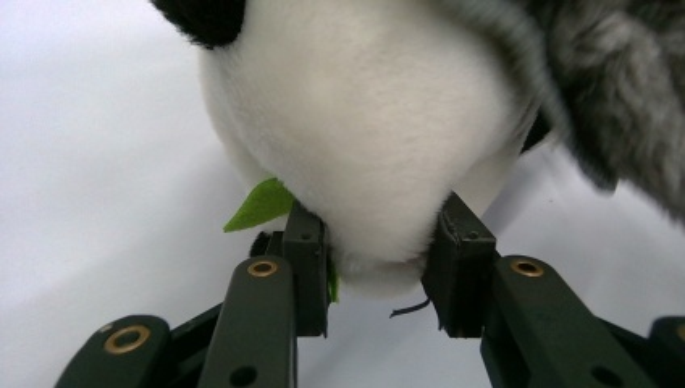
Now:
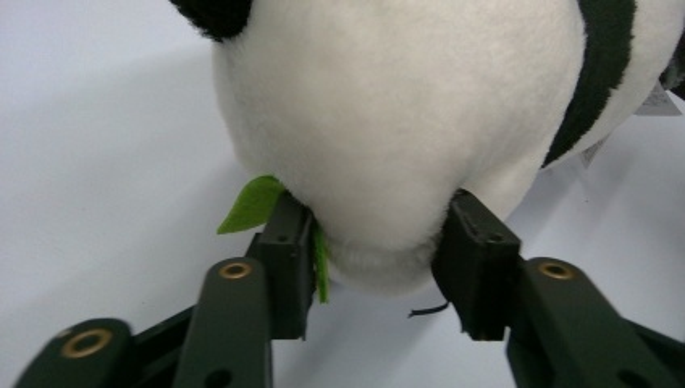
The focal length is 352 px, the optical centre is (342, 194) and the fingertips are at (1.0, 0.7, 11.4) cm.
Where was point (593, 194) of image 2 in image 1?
[557, 194]
